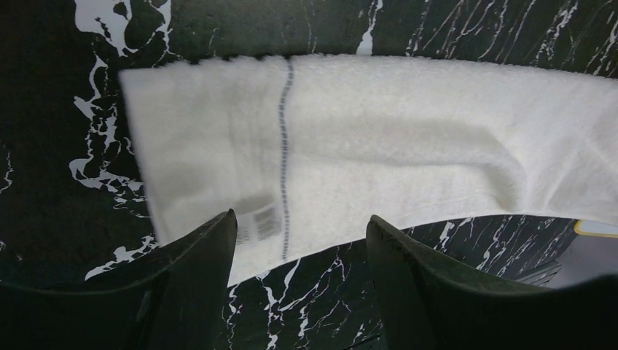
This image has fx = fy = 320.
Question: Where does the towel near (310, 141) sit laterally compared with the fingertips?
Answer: Right: 0.6 centimetres.

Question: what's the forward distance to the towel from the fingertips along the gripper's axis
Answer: 5.6 centimetres.

